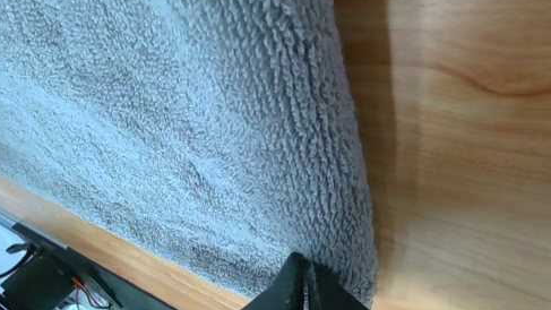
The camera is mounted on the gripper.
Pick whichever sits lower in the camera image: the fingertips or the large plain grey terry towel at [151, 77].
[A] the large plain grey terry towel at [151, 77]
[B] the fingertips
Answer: [B]
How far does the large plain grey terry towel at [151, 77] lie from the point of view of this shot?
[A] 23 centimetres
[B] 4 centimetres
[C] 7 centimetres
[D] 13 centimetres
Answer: [D]
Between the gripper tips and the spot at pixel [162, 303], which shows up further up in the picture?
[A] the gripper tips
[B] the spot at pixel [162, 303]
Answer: [A]
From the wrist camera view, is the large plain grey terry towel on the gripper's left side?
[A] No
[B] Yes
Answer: [B]
